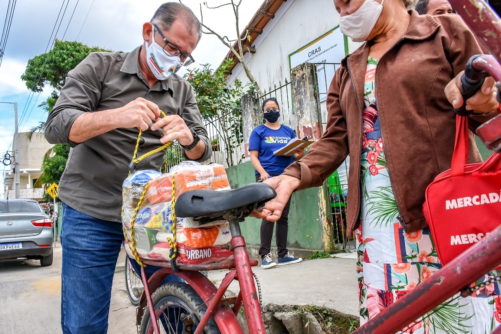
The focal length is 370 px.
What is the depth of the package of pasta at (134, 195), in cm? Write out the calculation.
Endpoints: (158, 171), (123, 225)
Real size: about 27.5 cm
Size in pixels = sqrt((158 - 123)^2 + (225 - 171)^2) = 64 px
Distance from the camera = focal length * real size / size in pixels = 370 * 27.5 / 64 = 159.0 cm
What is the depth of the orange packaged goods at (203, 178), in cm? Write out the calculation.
Endpoints: (169, 172), (224, 166)
Real size: about 21.0 cm
Size in pixels = sqrt((224 - 169)^2 + (172 - 166)^2) = 55 px
Distance from the camera = focal length * real size / size in pixels = 370 * 21.0 / 55 = 141.3 cm
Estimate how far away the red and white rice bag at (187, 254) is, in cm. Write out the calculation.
Endpoints: (142, 255), (232, 259)
Real size: about 33.2 cm
Size in pixels = sqrt((232 - 142)^2 + (259 - 255)^2) = 90 px
Distance from the camera = focal length * real size / size in pixels = 370 * 33.2 / 90 = 136.5 cm
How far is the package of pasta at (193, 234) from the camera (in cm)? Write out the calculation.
Endpoints: (157, 241), (230, 234)
Real size: about 27.1 cm
Size in pixels = sqrt((230 - 157)^2 + (241 - 234)^2) = 73 px
Distance from the camera = focal length * real size / size in pixels = 370 * 27.1 / 73 = 137.4 cm
